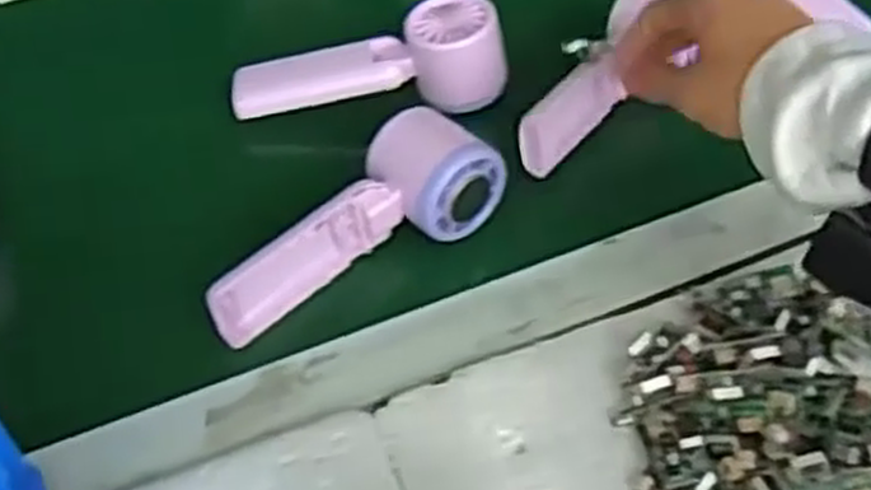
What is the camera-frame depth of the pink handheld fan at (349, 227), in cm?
53.6
